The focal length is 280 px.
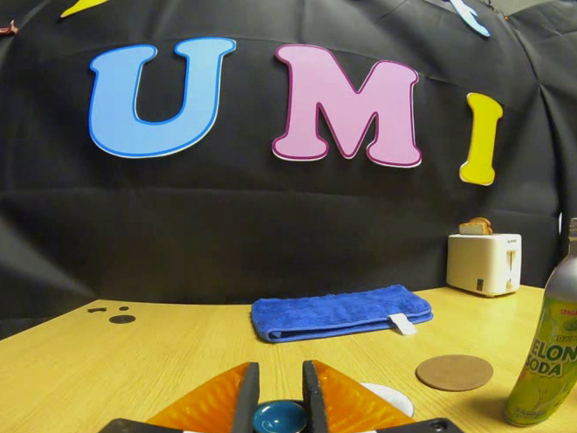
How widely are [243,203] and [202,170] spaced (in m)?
0.117

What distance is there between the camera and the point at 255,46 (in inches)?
20.01

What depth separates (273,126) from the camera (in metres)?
0.549

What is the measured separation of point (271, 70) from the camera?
524 mm

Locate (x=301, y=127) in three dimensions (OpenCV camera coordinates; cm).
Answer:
(2.8, -21.2, 55.9)

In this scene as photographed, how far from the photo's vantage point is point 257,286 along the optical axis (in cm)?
61.4

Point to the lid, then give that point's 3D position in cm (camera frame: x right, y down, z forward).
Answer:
[280,420], at (-0.2, 9.9, 9.0)

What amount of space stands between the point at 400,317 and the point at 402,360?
0.146 m

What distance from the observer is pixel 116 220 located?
514 millimetres

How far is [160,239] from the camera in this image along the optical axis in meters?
0.547

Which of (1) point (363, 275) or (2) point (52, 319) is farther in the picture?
(1) point (363, 275)

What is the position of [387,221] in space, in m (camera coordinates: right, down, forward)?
(0.240, 0.011, 0.650)

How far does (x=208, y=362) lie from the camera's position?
12.50 inches

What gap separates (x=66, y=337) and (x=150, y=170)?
0.398 meters

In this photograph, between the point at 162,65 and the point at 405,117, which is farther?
the point at 405,117

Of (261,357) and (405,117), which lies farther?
(405,117)

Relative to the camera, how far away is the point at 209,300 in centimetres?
59.8

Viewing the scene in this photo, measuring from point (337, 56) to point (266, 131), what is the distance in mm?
277
